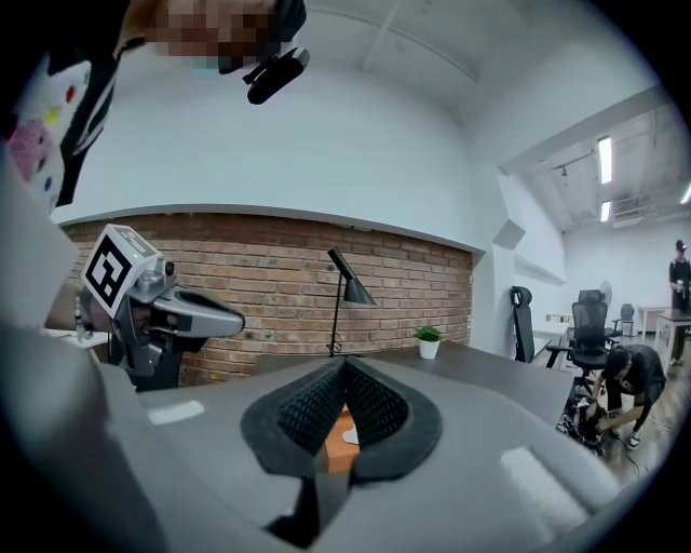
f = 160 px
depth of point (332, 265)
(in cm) roughly 84.2 centimeters
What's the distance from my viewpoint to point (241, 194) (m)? roughly 0.613 meters
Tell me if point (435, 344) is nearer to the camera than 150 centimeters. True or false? true
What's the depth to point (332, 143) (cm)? roughly 74.8 centimeters
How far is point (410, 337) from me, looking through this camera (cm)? roughly 94.2 centimeters
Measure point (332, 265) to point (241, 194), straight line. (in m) roughly 0.549 meters
